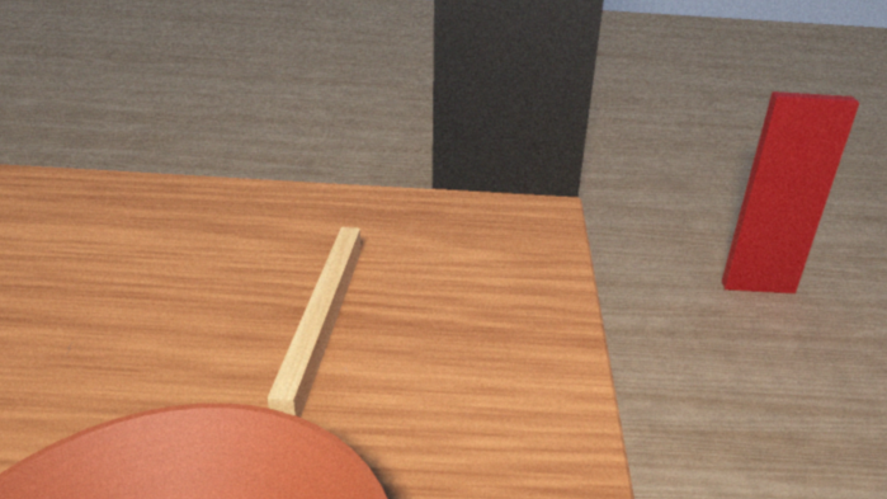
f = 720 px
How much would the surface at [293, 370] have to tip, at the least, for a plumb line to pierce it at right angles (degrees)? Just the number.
0
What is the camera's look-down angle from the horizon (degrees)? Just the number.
32
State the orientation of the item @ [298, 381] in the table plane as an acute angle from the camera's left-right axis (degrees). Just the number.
84
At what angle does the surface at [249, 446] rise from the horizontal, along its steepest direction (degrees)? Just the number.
50
